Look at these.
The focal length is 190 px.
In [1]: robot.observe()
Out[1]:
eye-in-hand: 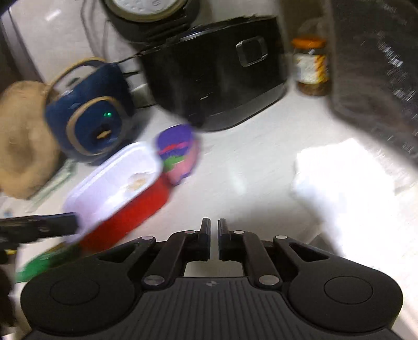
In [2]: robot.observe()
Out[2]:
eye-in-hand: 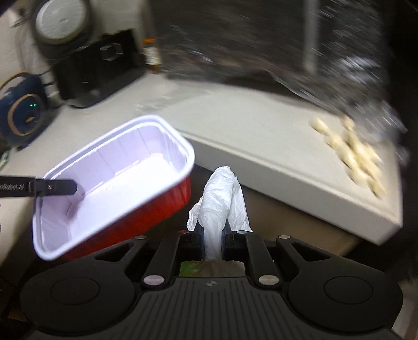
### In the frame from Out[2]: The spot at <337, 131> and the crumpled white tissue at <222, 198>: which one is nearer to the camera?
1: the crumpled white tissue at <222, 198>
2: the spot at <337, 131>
1: the crumpled white tissue at <222, 198>

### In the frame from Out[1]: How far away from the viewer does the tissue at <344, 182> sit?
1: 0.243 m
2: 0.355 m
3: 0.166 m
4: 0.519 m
3: 0.166 m

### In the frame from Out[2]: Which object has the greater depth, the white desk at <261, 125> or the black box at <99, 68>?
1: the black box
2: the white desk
1: the black box

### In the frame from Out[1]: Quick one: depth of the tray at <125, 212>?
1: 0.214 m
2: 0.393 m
1: 0.214 m

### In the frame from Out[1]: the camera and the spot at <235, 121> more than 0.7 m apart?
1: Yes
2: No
2: No

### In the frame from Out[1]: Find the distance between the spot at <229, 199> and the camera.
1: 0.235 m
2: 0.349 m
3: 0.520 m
1: 0.235 m

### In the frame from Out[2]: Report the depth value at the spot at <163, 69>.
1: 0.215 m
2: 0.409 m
2: 0.409 m

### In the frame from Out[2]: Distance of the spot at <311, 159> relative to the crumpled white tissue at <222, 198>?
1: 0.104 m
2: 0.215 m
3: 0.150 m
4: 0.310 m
3: 0.150 m

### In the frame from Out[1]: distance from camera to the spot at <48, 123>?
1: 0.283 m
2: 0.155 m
1: 0.283 m

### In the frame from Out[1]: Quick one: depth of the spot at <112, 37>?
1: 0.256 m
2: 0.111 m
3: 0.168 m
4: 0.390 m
4: 0.390 m

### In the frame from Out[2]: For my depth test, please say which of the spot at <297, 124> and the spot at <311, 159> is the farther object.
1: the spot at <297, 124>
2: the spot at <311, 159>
1: the spot at <297, 124>

